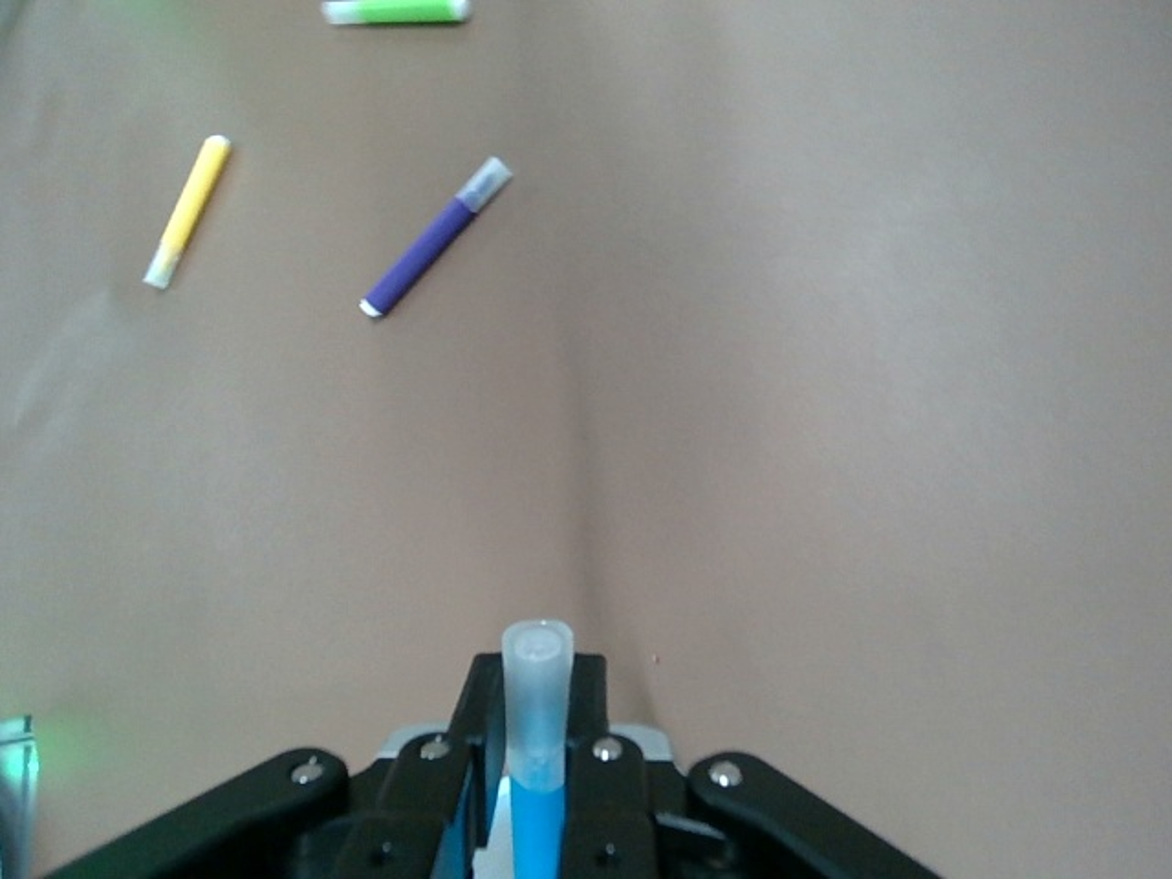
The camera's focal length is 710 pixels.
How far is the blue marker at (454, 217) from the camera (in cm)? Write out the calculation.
True span ≈ 13.0 cm
Edges: (368, 314), (503, 164)
Apparent span = √((503 - 368)² + (314 - 164)²) = 202 px
Distance = focal length × true span / apparent span = 710 × 13.0 / 202 = 45.7 cm
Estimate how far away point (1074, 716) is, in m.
0.284
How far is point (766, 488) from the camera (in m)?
0.351
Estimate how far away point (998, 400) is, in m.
0.318
